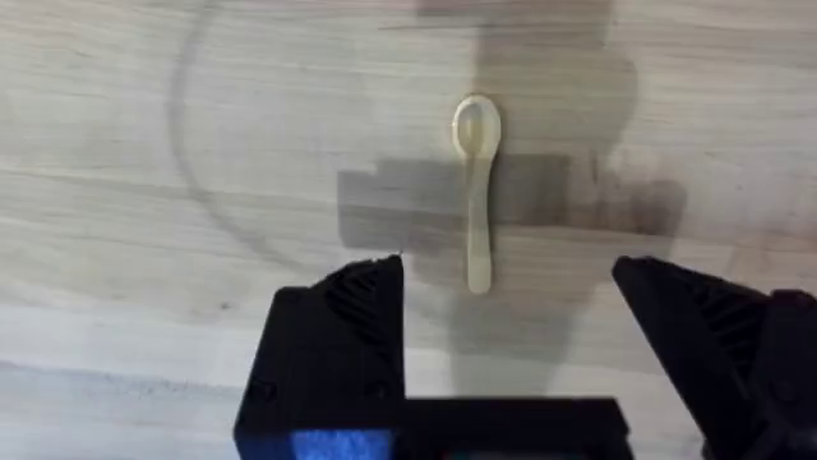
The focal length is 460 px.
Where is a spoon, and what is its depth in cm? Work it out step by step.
Location: (478, 122)
Endpoints: (476, 95), (476, 293)
Size in the image = 293 - 95 = 198 px
Real size ~ 11.2 cm
Depth = focal length * real size / size in the image = 460 * 11.2 / 198 = 26.0 cm
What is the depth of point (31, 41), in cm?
23.8
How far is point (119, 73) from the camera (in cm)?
24.2
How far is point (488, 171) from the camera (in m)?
0.248
